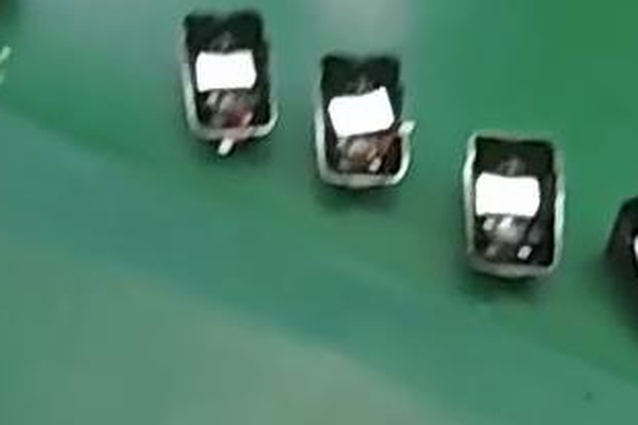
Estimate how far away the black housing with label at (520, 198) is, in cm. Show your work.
Endpoints: (514, 136), (514, 281)
True size ≈ 7.0 cm
Size in the image = 281 − 136 = 145 px
Focal length ≈ 1160 px
Distance from the camera = focal length × true size / size in the image = 1160 × 7.0 / 145 = 56.0 cm
